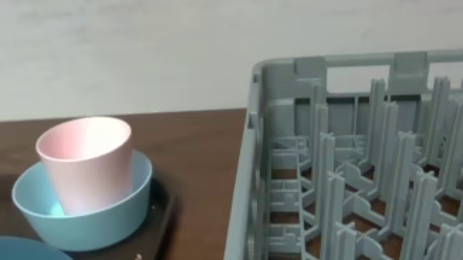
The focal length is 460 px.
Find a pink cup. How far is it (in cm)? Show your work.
Pixel: (101, 175)
Edges: (48, 177), (131, 150)
Size in pixels = sqrt((131 - 48)^2 + (177 - 150)^2) = 87 px
Physical size ≈ 6.7 cm
Depth = focal length * physical size / size in pixels = 460 * 6.7 / 87 = 35.4 cm
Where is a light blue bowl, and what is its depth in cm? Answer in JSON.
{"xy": [84, 232], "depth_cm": 36.0}
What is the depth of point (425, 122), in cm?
45.3
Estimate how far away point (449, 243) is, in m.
0.225
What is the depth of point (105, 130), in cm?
38.6
